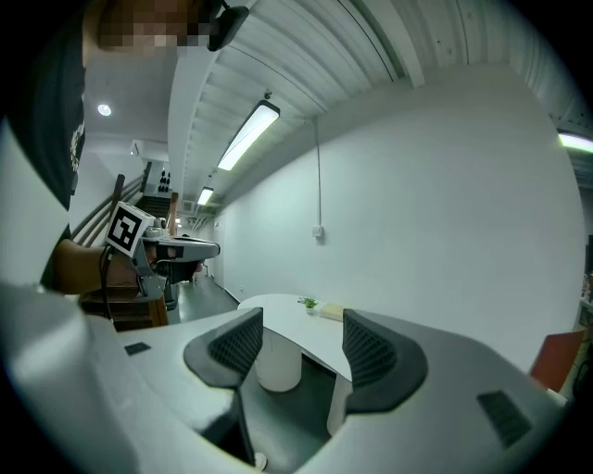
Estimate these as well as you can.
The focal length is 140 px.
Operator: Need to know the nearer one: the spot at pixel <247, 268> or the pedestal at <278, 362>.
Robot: The pedestal at <278, 362> sits closer.
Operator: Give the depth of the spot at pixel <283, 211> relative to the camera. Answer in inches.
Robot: I'd estimate 60.1in.
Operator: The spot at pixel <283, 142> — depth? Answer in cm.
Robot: I'd say 161.5cm.
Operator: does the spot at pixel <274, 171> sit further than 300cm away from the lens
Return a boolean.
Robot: false
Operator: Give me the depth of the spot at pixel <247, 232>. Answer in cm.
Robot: The depth is 216.8cm.
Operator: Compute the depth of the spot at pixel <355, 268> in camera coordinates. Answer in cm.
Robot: Roughly 91.8cm.
